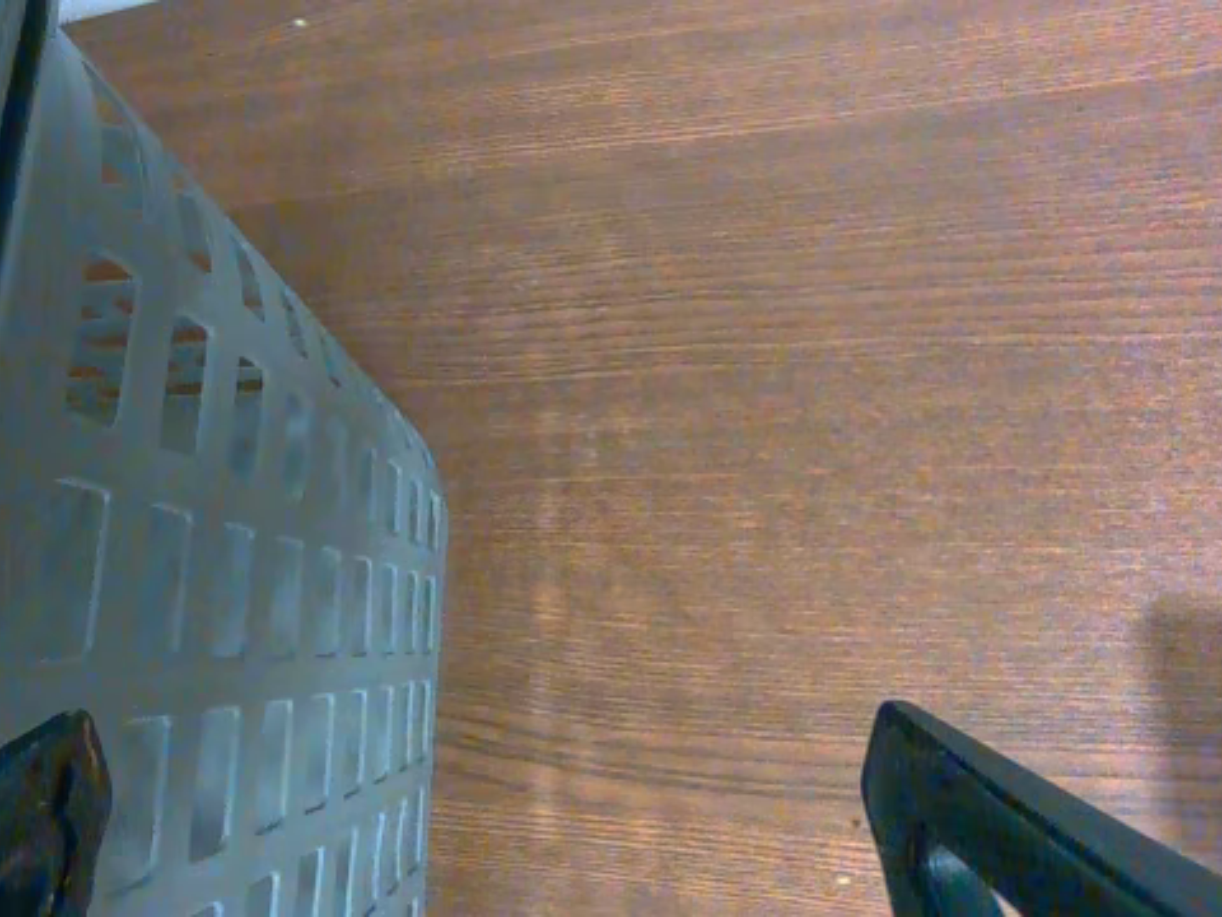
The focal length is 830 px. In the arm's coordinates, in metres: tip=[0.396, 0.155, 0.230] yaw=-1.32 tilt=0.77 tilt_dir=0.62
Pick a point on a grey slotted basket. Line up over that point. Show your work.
Grey slotted basket: at (192, 589)
Going straight down, the gripper lands at: (694, 699)
Error right in the image ≈ -0.070 m
Error up in the image ≈ 0.023 m
Image right, in the arm's axes = (cos(yaw), sin(yaw)) = (cos(-1.32), sin(-1.32)) = (0.248, -0.969)
Image up, in the arm's axes = (-sin(yaw), cos(yaw)) = (0.969, 0.248)
Move = error right * image right + error up * image up = -0.070 * (0.248, -0.969) + 0.023 * (0.969, 0.248) = (0.005, 0.074) m
New position = tip + move = (0.396, 0.155) + (0.005, 0.074) = (0.401, 0.229) m
Distance to move = sqrt(0.005^2 + 0.074^2) = 0.074 m
Lined up already (within 0.02 m)? 0.074 >= 0.02, so no
